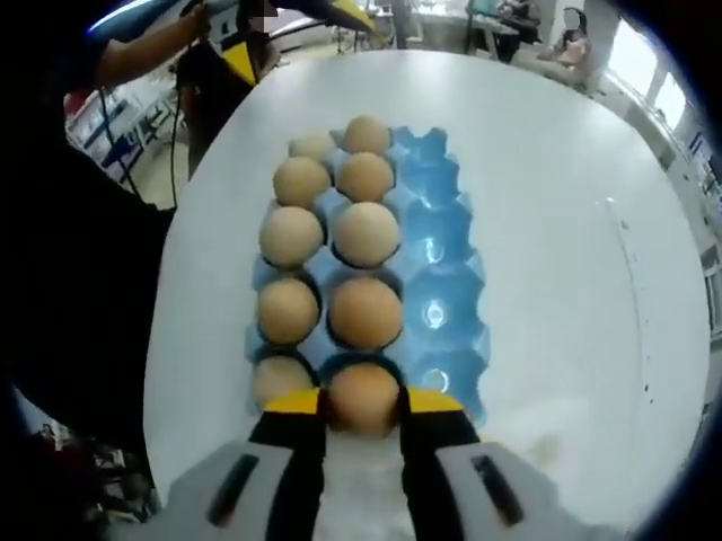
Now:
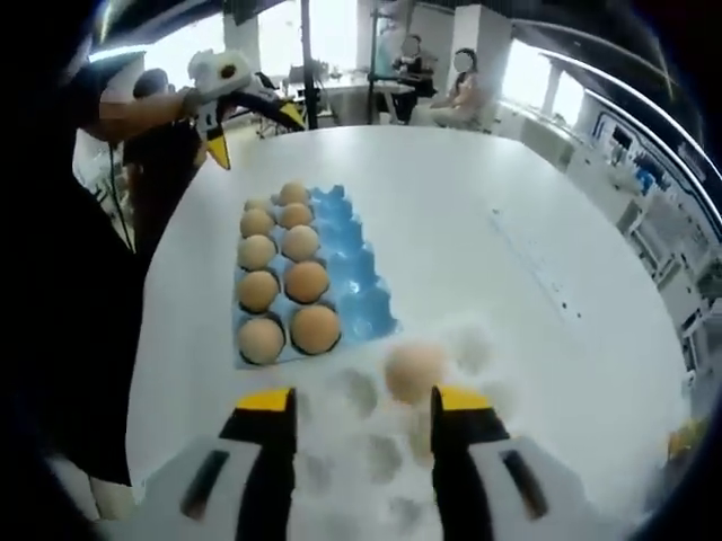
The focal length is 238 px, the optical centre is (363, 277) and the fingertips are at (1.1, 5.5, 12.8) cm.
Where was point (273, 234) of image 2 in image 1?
[323, 206]
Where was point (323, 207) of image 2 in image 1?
[412, 162]
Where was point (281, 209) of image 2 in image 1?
[344, 157]
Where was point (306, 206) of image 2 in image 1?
[383, 160]
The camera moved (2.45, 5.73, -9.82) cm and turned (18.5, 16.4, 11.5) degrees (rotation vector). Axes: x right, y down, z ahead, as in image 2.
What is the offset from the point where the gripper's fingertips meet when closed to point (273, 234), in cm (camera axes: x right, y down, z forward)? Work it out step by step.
Same point in image 1: (323, 206)
Lens distortion: small
With the camera's turn undone = (323, 206) rotated by (-18.5, -16.4, -11.5) degrees = (243, 299)
Disparity in y = 299 - 234 = 65 px
Pixels from centre = 299 - 277 = 22 px
Depth = (focal length * move down - pixels from centre * move ahead) / disparity = (238 * 5.73 - 22 * (-9.82)) / 65 = (1363.74 - (-216.04)) / 65 = 1579.78 / 65 = 24.3 cm
Right of the camera: about -9.8 cm
Down from the camera: about -4.6 cm
Offset = (right, down, depth) - fingertips = (-9.8, -4.6, 24.3) - (1.1, 5.5, 12.8) = (-10.9, -10.1, 11.5) cm
Between the fingers? no
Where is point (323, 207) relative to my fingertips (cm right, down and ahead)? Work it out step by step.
Same point in image 1: (412, 162)
Lens distortion: too large to triangulate
Depth: about 29.1 cm
Right of the camera: about -5.2 cm
Down from the camera: about -8.8 cm
Offset = (right, down, depth) - fingertips = (-5.2, -8.8, 29.1) - (1.1, 5.5, 12.8) = (-6.3, -14.3, 16.3) cm
Between the fingers? no
